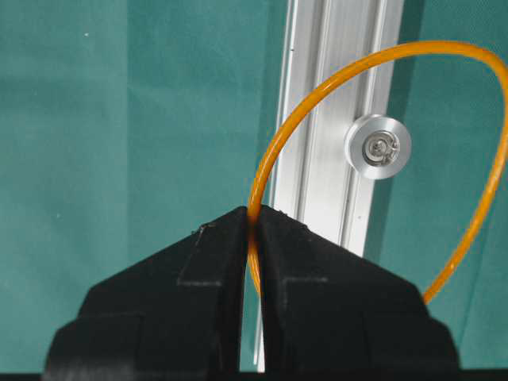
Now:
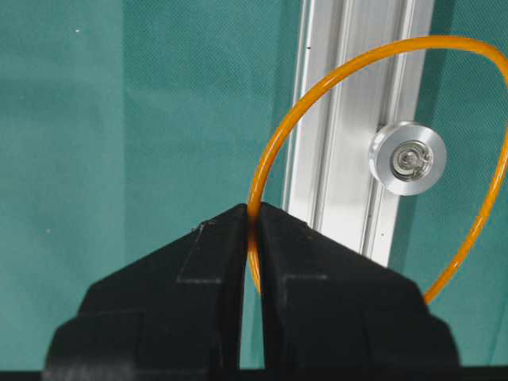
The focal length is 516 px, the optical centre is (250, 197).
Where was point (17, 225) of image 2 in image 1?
[29, 211]
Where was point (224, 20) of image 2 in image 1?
[217, 25]
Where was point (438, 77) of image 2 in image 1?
[409, 76]
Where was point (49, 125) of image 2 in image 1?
[60, 120]
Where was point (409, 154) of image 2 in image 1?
[378, 143]
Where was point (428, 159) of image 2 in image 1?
[395, 147]
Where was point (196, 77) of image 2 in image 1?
[192, 76]
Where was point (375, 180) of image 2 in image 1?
[352, 168]
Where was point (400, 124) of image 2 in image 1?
[372, 116]
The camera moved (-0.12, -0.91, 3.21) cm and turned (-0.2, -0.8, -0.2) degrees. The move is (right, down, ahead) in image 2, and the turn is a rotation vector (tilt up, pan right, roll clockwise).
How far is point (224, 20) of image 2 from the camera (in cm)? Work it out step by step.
Same point in image 1: (217, 25)
Lens distortion: small
With the camera's turn undone = (217, 25) rotated by (0.2, 0.8, 0.2) degrees = (225, 23)
Disparity in y = 23 - 20 = 3 px, too small to triangulate
Depth by eye ≈ 26.6 cm
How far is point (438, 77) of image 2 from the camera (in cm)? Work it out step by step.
Same point in image 1: (409, 76)
Lens distortion: small
With the camera's turn undone = (409, 76) rotated by (0.2, 0.8, 0.2) degrees = (417, 74)
Disparity in x = 417 - 438 = -21 px
Pixels from centre = 417 - 250 = 167 px
Depth = (focal length · move right - pixels from centre · move ahead) / disparity = (516 · (-0.12) - 167 · 3.21) / (-21) = (-61.92 - 536.07) / (-21) = -597.99 / (-21) = 28.5 cm
